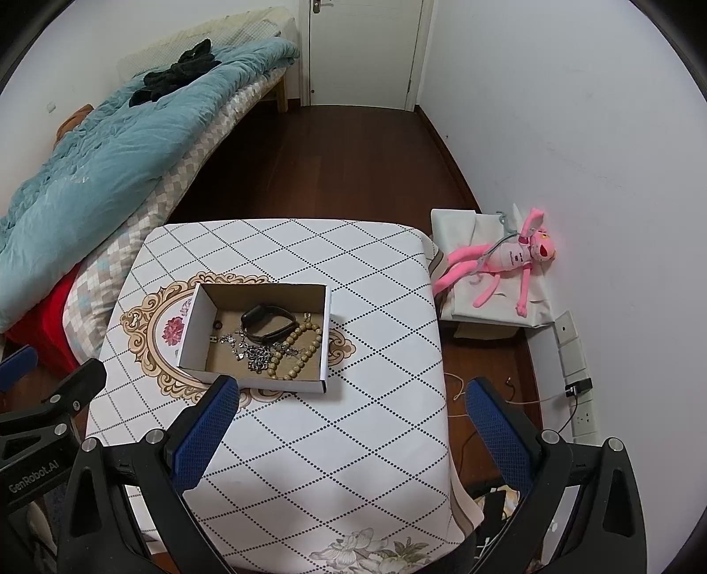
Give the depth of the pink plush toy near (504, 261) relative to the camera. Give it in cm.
71 centimeters
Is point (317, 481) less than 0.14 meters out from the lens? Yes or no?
no
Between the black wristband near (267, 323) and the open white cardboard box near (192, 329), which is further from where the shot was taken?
the black wristband
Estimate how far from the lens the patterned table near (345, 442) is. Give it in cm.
30 centimeters
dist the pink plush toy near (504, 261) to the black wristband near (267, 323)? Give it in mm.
680 millimeters
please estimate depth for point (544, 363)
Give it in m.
0.67 meters
